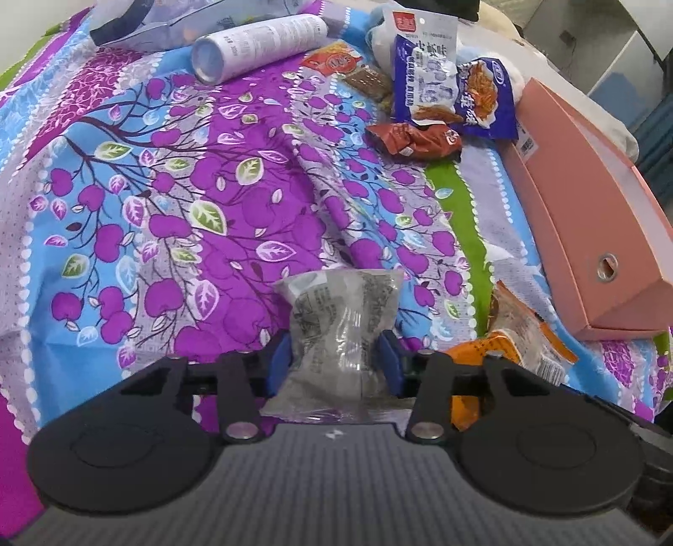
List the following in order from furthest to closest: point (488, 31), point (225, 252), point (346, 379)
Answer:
1. point (488, 31)
2. point (225, 252)
3. point (346, 379)

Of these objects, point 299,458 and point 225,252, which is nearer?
point 299,458

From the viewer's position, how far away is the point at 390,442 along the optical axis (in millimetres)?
57

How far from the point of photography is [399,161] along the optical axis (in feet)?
0.973

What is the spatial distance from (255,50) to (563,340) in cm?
41.8

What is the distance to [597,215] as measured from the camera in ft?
0.701

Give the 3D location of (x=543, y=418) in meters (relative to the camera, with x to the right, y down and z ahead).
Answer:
(0.049, 0.037, 0.056)

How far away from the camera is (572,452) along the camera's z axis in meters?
0.042

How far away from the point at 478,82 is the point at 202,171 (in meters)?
0.323

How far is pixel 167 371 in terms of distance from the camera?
7.9 centimetres

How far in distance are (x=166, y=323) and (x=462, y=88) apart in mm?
360

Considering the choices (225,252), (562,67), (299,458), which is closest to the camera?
(299,458)

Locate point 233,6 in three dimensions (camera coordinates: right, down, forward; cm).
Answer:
(-11.3, -28.3, 24.5)

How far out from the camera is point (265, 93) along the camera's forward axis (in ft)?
0.897

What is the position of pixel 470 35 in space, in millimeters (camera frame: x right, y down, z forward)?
(329, -562, 569)

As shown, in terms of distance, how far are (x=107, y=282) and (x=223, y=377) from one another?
0.392 feet

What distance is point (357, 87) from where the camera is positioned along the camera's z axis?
334mm

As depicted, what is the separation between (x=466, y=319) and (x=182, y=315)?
181mm

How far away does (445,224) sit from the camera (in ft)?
0.803

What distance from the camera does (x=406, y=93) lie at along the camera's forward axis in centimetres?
29.2

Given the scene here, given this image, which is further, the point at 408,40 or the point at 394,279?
the point at 408,40

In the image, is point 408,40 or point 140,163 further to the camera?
point 408,40

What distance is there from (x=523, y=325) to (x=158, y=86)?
0.356 meters
